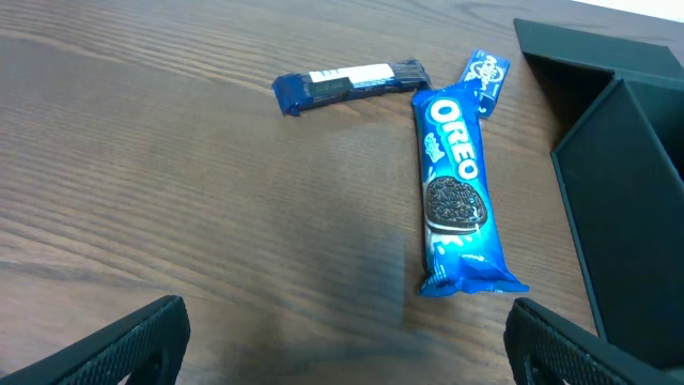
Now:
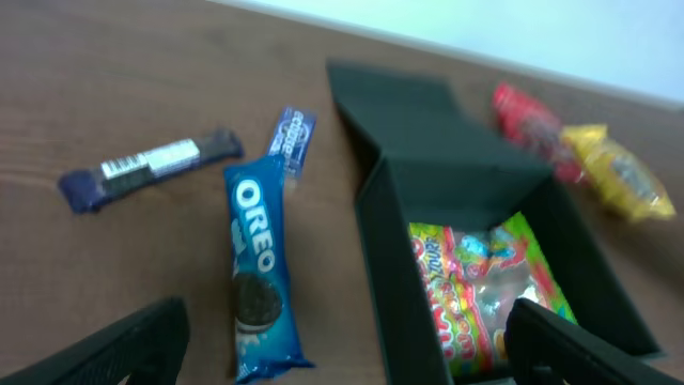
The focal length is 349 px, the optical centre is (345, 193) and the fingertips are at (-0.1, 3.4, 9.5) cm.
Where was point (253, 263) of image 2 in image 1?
[454, 169]
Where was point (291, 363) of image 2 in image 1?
[499, 274]
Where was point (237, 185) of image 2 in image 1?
[432, 104]
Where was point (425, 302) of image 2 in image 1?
out of view
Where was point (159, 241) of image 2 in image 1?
[349, 148]
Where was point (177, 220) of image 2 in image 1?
[367, 134]
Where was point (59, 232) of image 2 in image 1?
[268, 126]
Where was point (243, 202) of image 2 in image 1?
[439, 118]
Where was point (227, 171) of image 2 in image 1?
[418, 95]
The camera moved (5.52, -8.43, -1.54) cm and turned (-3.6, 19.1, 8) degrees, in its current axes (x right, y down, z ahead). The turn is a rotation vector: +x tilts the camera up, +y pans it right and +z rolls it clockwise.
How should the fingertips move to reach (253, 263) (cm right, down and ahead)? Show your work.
Match in image 1: (454, 169)
Lens distortion: small
Without the rotation = (454, 169) rotated by (3.6, -19.1, -8) degrees = (329, 142)
Disparity in y = 142 - 263 = -121 px
Pixels from centre = 142 - 193 = -51 px
Depth = (focal length · move down - pixels from centre · move ahead) / disparity = (349 · (-8.43) - (-51) · (-1.54)) / (-121) = (-2942.07 - 78.54) / (-121) = -3020.61 / (-121) = 25.0 cm
Right of the camera = (x - centre x) · depth / focal length = (253 - 345) · 25.0 / 349 = -6.6 cm
Down from the camera = (y - centre y) · depth / focal length = (263 - 193) · 25.0 / 349 = 5.0 cm
From the fingertips = (right, down, depth) - fingertips = (-6.6, 5.0, 25.0) - (-0.1, 3.4, 9.5) = (-6.5, 1.6, 15.5) cm
Between the fingers? no
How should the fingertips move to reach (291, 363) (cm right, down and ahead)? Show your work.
Match in image 1: (499, 274)
Lens distortion: small
Without the rotation = (499, 274) rotated by (3.6, -19.1, -8) degrees = (380, 233)
Disparity in y = 233 - 363 = -130 px
Pixels from centre = 233 - 193 = 40 px
Depth = (focal length · move down - pixels from centre · move ahead) / disparity = (349 · (-8.43) - 40 · (-1.54)) / (-130) = (-2942.07 - (-61.6)) / (-130) = -2880.47 / (-130) = 22.2 cm
Right of the camera = (x - centre x) · depth / focal length = (291 - 345) · 22.2 / 349 = -3.4 cm
Down from the camera = (y - centre y) · depth / focal length = (363 - 193) · 22.2 / 349 = 10.8 cm
From the fingertips = (right, down, depth) - fingertips = (-3.4, 10.8, 22.2) - (-0.1, 3.4, 9.5) = (-3.3, 7.4, 12.7) cm
Between the fingers? no
